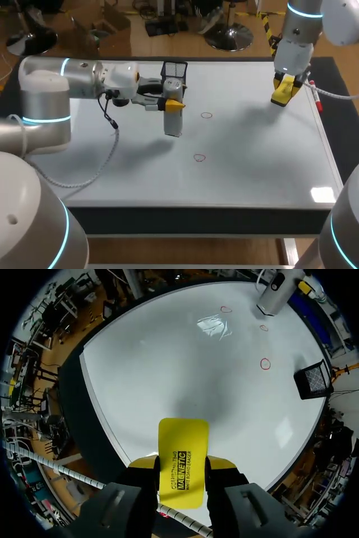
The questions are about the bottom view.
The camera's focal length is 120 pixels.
Which has more distance from the camera: the point at (178, 507) or the point at (256, 412)? Answer: The point at (256, 412).
Judging from the image, how far is the point at (93, 378) from the yellow eraser at (182, 456), in cm? Answer: 25.2 cm.
I'd like the distance from the camera to the yellow eraser at (182, 456). Use cm. Answer: 9.9 cm.
How far does the camera sit from the point at (258, 475), in cm? Answer: 18.5 cm.
Tell me the distance between the point at (228, 430) and the point at (258, 475). Use cm. Answer: 13.7 cm.
camera to the point at (108, 483) distance pls
Use cm. Answer: 19.0 cm.
For this image, determine the depth of the point at (228, 430). Use cm. Answer: 19.3 cm.
The point at (222, 428) is how far from the camera, in cm? Answer: 19.4 cm.
